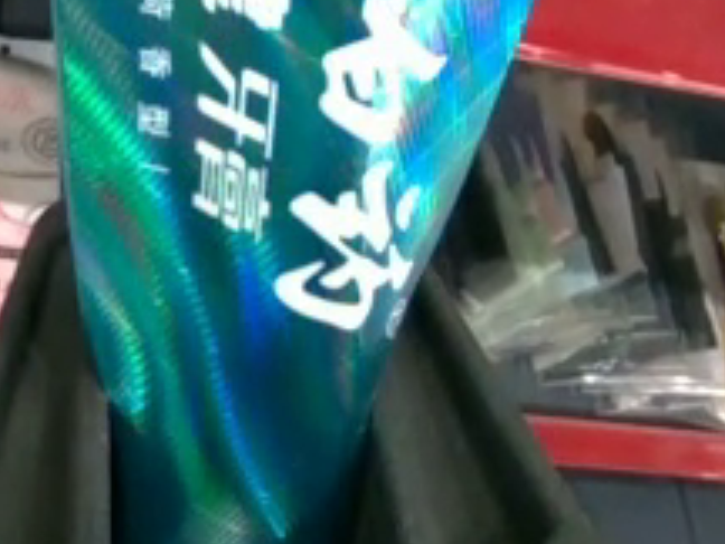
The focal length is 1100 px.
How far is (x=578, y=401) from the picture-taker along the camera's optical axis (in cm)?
84.9

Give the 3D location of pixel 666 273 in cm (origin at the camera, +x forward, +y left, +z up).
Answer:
(88.1, -21.5, -0.3)

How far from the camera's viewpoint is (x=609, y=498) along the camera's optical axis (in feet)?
4.338

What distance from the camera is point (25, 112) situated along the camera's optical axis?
69.1 centimetres

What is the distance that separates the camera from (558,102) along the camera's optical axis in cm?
93.3

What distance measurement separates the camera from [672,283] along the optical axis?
880mm

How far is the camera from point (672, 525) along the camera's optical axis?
1.358 m

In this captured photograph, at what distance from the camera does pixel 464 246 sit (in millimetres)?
797

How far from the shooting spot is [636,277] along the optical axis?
85.2 centimetres

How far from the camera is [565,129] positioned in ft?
3.008
